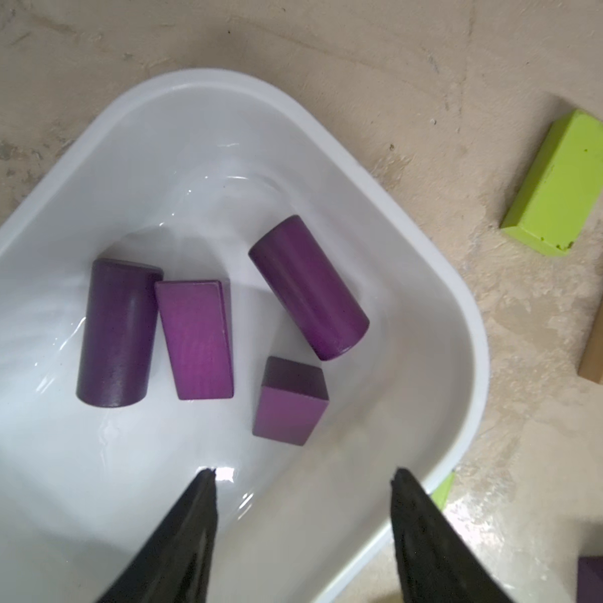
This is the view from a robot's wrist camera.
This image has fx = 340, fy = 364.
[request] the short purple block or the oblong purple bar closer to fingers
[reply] That would be the short purple block.
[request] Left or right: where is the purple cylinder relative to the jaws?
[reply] The purple cylinder? left.
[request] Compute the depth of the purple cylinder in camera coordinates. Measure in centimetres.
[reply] Roughly 14.6 centimetres from the viewpoint.
